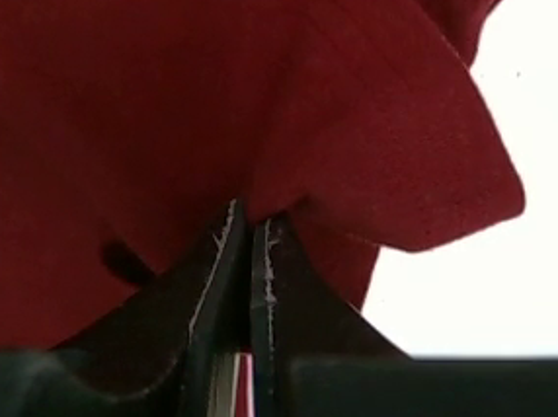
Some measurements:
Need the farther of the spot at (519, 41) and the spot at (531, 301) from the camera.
the spot at (531, 301)
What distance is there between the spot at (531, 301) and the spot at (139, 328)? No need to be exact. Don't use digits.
eight inches
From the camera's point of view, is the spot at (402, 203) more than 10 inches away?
nope
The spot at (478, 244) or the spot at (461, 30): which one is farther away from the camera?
the spot at (478, 244)
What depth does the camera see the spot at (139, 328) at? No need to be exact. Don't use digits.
three inches
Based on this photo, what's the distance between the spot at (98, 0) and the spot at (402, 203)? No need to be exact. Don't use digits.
three inches
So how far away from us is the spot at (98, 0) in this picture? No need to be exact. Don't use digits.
seven inches
